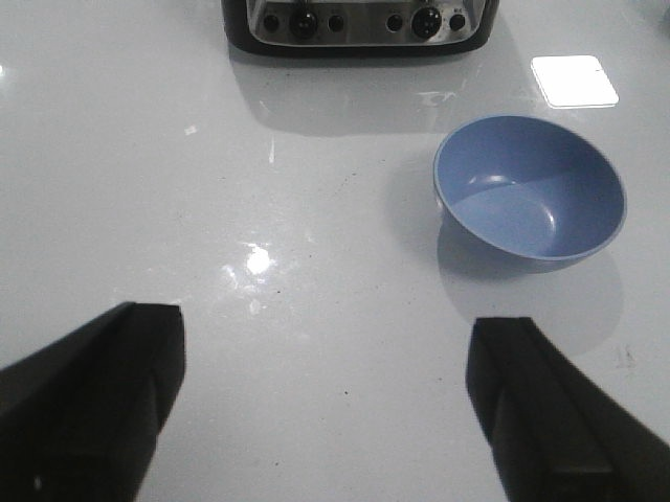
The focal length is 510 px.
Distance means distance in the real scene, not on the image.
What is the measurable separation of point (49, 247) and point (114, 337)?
0.341m

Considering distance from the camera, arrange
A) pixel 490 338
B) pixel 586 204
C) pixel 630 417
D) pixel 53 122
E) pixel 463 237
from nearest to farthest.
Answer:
pixel 630 417 < pixel 490 338 < pixel 463 237 < pixel 586 204 < pixel 53 122

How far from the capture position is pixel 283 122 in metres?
0.474

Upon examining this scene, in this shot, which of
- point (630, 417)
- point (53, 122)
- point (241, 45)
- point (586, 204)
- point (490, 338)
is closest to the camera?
point (630, 417)

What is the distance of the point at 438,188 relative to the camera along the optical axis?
14.12 inches

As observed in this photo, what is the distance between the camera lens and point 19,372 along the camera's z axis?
0.080 m

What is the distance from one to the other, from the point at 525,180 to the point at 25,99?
0.453 m

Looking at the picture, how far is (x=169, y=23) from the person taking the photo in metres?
0.552

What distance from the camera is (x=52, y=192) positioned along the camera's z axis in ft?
1.370

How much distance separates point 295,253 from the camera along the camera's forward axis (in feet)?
1.290

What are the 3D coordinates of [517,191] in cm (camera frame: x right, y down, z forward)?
(15.2, -3.0, 43.0)

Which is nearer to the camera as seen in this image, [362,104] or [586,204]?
[586,204]

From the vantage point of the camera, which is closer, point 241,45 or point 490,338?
point 490,338

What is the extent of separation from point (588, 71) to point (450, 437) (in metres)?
0.408

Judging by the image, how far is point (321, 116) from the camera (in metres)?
0.481

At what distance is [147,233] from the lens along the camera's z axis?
398 millimetres

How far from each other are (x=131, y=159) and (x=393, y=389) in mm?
288

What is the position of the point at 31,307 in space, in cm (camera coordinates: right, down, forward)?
(-21.1, 5.6, 36.0)

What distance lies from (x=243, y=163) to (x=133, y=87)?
0.481ft

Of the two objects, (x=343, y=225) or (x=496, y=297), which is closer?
(x=496, y=297)

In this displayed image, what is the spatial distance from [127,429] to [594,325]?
36.4 cm

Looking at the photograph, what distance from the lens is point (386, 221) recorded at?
41.5 cm

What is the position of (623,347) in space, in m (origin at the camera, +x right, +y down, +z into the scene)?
(0.199, 0.083, 0.359)
